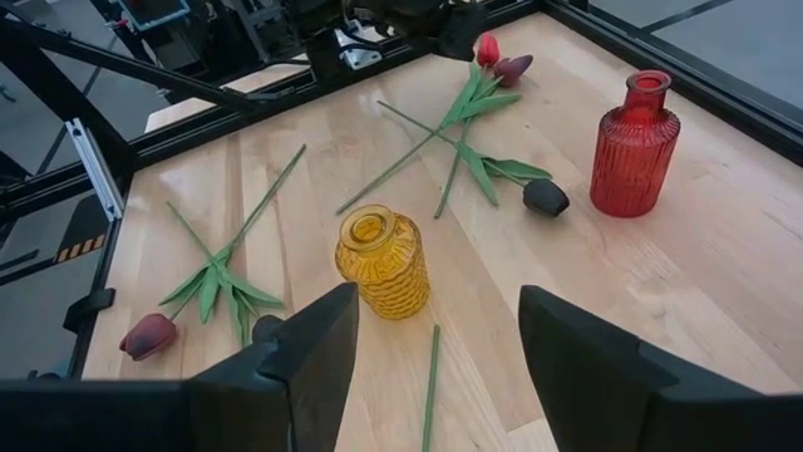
Question: Do you know how wide the yellow ribbed vase at (380, 263) is? Roughly is fine.
Answer: 68 mm

Question: teleop here, will the red vase at (634, 143) fit between the pads at 140 mm open? Answer yes or no.
Answer: yes

Question: I need the actual distance from the wooden table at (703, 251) to the yellow ribbed vase at (380, 263), not the on-screen one. Roughly is fine.
Answer: 272 mm

